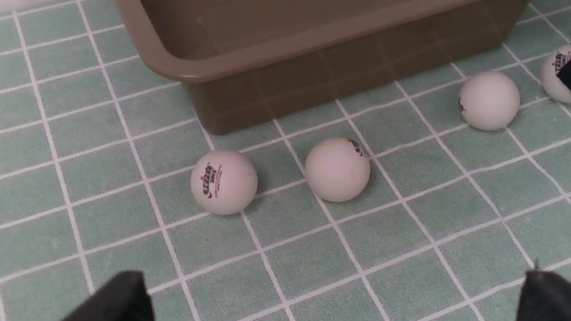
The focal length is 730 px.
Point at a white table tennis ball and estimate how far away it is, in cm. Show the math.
Position in the image: (335, 162)
Opposite edges: (314, 193), (360, 147)
Size in the image = sqrt((360 - 314)^2 + (193 - 147)^2) = 65 px
Physical size: about 3.9 cm
Depth = focal length * physical size / size in the image = 730 * 3.9 / 65 = 43.8 cm
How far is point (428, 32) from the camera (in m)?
0.482
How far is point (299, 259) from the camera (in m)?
0.424
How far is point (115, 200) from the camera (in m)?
0.450
